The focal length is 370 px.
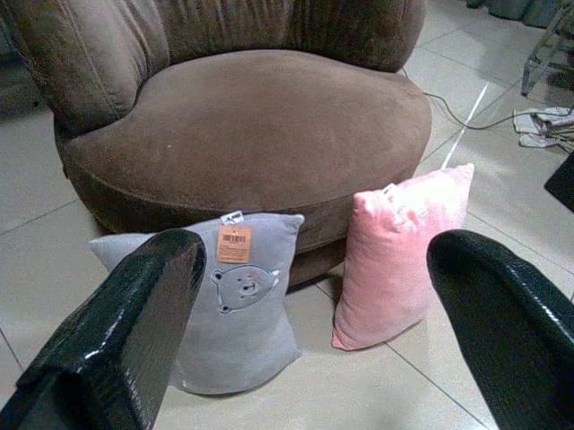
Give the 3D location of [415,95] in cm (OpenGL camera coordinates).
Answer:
(29.5, 27.5, -85.3)

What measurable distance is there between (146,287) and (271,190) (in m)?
0.514

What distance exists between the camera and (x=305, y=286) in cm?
88.2

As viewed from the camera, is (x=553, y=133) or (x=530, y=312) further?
(x=553, y=133)

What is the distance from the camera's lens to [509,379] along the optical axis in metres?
0.073

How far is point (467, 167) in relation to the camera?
68.8cm

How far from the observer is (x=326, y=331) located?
81.5 centimetres

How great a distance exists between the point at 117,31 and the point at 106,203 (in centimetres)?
30.3

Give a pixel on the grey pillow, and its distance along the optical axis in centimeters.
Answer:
(235,305), 51.3 centimeters

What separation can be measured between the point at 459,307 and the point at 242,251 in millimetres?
416

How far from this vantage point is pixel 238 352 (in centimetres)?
58.1

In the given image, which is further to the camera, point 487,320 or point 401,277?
point 401,277

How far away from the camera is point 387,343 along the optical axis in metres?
0.817

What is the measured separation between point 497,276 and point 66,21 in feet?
2.166

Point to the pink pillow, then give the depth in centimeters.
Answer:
(403, 255), 63.3 centimeters

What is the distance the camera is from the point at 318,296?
34.24 inches

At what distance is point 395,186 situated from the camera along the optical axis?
2.113ft

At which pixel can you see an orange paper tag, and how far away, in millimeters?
(235, 244), 491 millimeters

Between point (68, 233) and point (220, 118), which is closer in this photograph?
point (220, 118)

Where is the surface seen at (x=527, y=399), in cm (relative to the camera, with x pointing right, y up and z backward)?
(4.5, -3.5, -6.8)
